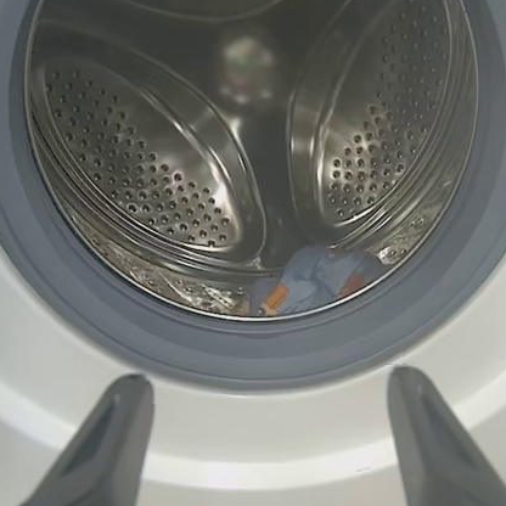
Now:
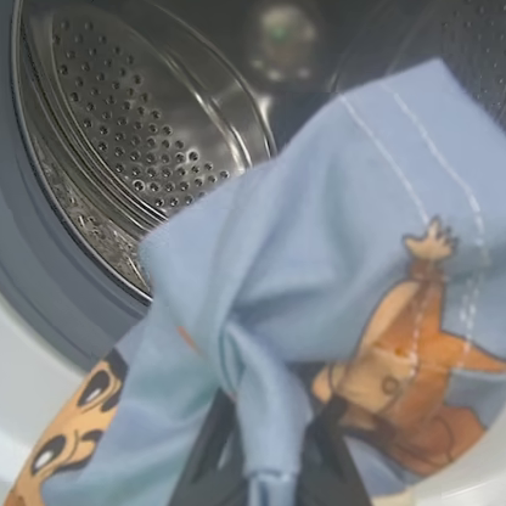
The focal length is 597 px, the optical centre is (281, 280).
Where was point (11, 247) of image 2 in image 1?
[41, 252]
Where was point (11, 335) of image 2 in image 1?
[46, 324]
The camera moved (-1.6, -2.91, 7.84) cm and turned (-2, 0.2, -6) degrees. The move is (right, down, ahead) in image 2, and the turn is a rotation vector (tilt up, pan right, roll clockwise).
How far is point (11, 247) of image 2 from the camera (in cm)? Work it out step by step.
Match in image 1: (41, 252)
Lens distortion: small
Corrected for the turn = (41, 252) rotated by (2, -0.2, 6) degrees = (43, 206)
Shift in y = 206 - 247 = -41 px
Pixels from centre = 206 - 280 = -74 px
Depth = (focal length · move down - pixels from centre · move ahead) / shift = (597 · (-2.91) - (-74) · 7.84) / (-41) = (-1737.27 - (-580.16)) / (-41) = -1157.11 / (-41) = 28.2 cm
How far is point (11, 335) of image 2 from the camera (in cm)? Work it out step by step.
Match in image 1: (46, 324)
Lens distortion: small
Corrected for the turn = (46, 324) rotated by (2, -0.2, 6) degrees = (42, 278)
Shift in y = 278 - 335 = -57 px
Pixels from centre = 278 - 280 = -2 px
Depth = (focal length · move down - pixels from centre · move ahead) / shift = (597 · (-2.91) - (-2) · 7.84) / (-57) = (-1737.27 - (-15.68)) / (-57) = -1721.59 / (-57) = 30.2 cm
